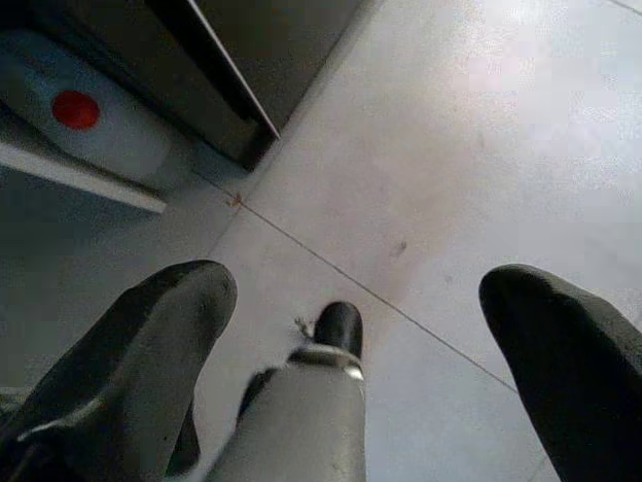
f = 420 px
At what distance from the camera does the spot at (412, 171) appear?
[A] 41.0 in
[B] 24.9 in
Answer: B
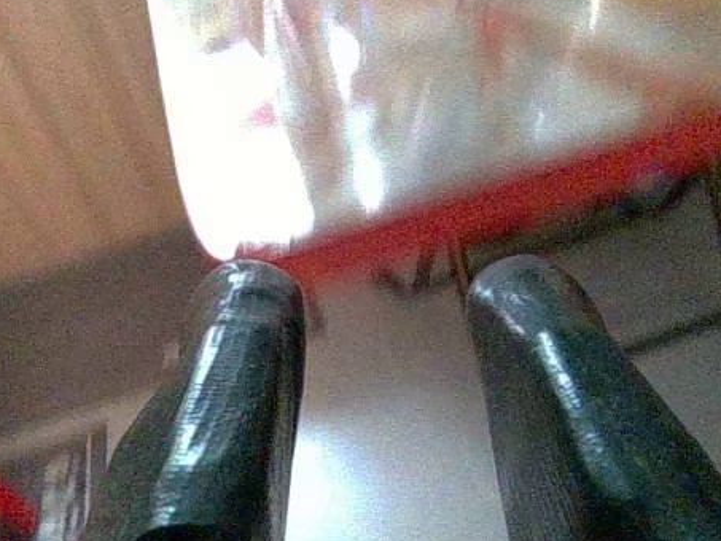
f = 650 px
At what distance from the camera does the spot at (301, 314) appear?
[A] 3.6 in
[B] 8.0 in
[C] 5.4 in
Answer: A
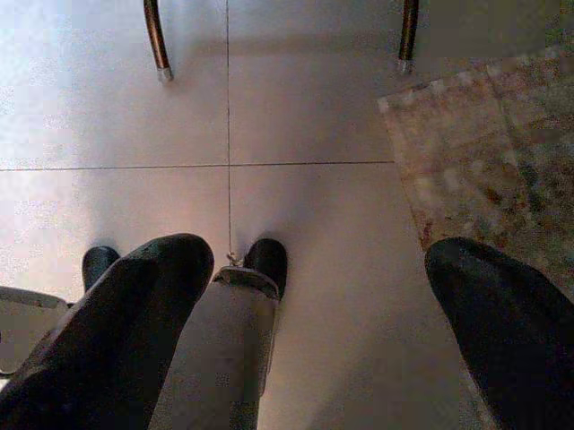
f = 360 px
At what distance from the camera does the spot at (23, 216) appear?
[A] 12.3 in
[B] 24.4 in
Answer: B
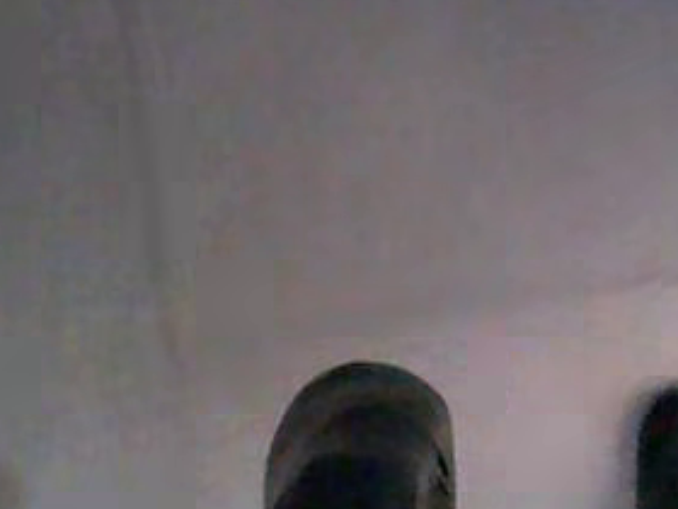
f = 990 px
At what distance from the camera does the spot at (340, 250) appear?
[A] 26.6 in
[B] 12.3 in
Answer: A
